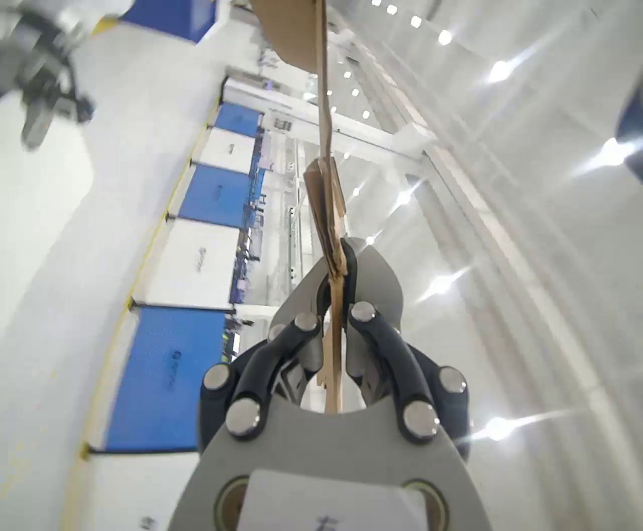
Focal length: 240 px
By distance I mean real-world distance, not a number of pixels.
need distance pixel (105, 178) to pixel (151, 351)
6.3 feet
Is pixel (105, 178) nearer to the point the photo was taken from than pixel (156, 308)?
Yes
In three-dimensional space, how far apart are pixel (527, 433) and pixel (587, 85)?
14.0 feet
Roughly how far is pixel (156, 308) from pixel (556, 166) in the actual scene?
17.6 feet
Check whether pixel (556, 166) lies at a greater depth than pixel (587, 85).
Yes
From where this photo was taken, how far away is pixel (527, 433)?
9.9 feet
